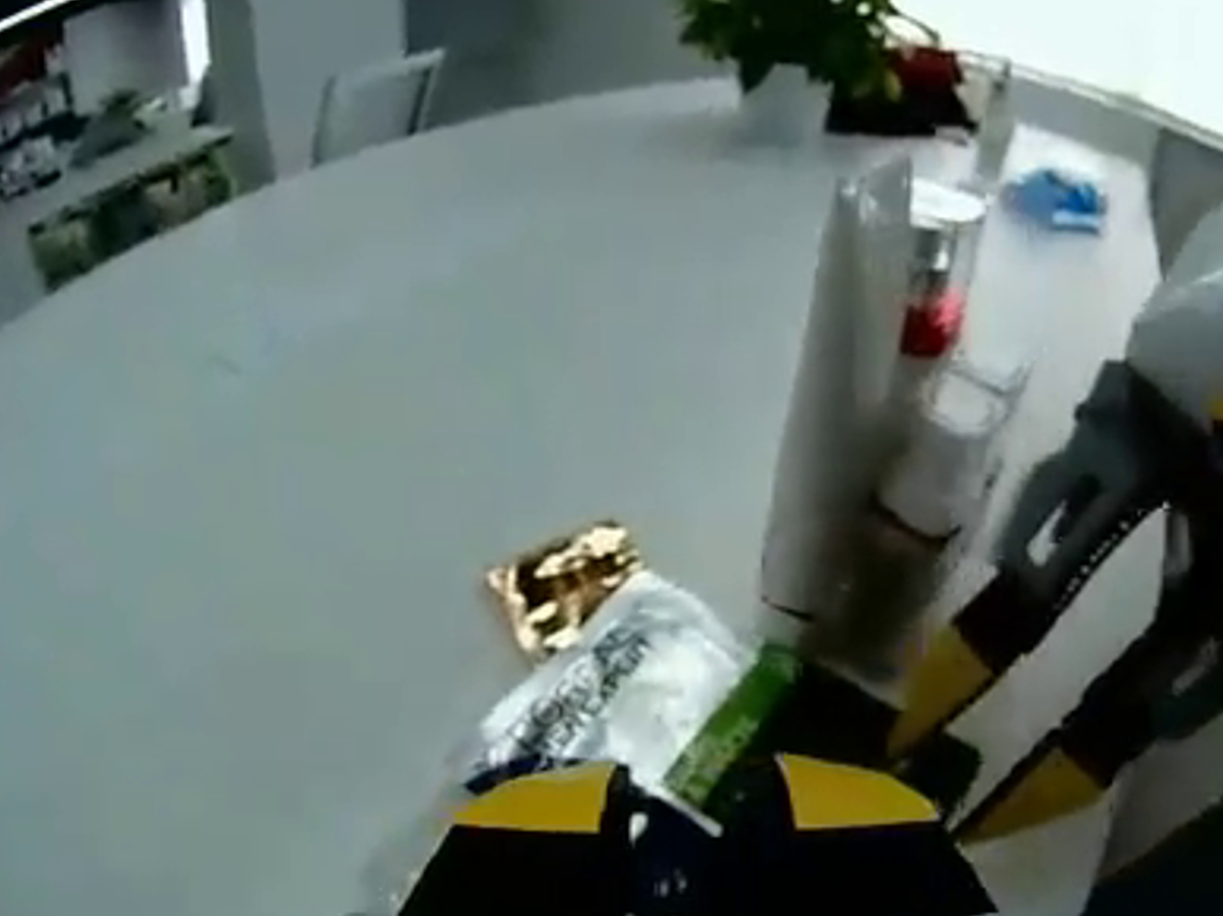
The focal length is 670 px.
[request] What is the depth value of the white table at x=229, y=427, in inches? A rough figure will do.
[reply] Close to 14 in.
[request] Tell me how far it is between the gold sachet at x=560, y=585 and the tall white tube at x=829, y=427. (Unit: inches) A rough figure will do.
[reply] Around 6 in, point to point.
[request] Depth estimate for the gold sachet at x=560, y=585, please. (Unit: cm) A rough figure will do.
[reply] The gold sachet at x=560, y=585 sits about 28 cm away.
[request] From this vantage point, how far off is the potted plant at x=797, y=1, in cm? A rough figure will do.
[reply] About 80 cm.
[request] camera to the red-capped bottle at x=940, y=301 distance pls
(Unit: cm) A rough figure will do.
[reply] About 20 cm from the camera.
